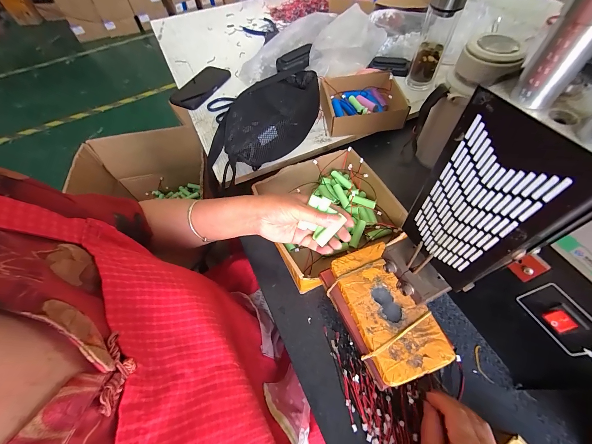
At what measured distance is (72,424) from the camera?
0.136 m

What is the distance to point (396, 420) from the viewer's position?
318mm

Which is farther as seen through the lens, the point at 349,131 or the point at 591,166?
the point at 349,131

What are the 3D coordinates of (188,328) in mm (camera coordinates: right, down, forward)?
(-100, 98, 240)

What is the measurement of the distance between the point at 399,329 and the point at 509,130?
23.7cm

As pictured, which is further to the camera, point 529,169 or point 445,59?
point 445,59

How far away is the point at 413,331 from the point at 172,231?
333 millimetres

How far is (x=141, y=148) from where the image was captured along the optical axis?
71.9 centimetres

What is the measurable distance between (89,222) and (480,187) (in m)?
0.304

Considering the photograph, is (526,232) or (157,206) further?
(157,206)

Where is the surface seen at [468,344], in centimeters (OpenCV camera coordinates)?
(24.4, 17.4, 36.8)

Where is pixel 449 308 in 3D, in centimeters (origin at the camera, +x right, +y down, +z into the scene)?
(23.3, 13.1, 39.5)

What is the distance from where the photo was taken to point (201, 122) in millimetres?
609

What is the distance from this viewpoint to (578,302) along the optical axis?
0.763 ft

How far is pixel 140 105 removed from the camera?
7.006 ft

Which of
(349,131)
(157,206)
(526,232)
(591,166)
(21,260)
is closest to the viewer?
(591,166)

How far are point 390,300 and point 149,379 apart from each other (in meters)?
0.252

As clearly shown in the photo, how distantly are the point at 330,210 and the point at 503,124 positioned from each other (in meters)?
0.232

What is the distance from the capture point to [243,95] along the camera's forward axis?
509mm

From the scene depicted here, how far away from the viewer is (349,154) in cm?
49.2

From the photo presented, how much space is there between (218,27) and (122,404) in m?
1.063

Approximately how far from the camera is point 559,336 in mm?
260

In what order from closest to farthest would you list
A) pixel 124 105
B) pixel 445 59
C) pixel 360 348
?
1. pixel 360 348
2. pixel 445 59
3. pixel 124 105
